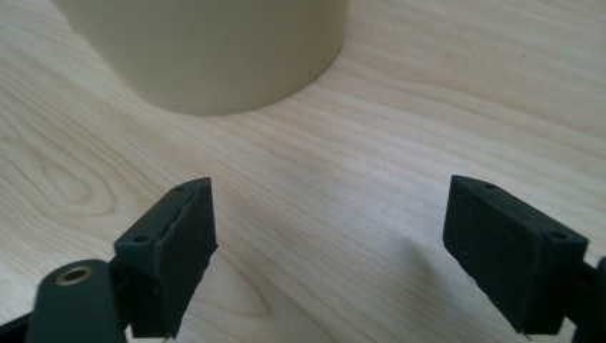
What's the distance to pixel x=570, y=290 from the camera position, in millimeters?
about 59 millimeters
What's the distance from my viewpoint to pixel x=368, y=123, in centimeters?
about 14.2 centimeters
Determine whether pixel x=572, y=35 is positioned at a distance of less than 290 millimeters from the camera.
yes
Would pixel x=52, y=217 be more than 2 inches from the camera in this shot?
yes
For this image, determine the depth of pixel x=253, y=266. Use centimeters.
about 11.3 centimeters
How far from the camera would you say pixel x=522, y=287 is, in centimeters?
about 6.3 centimeters
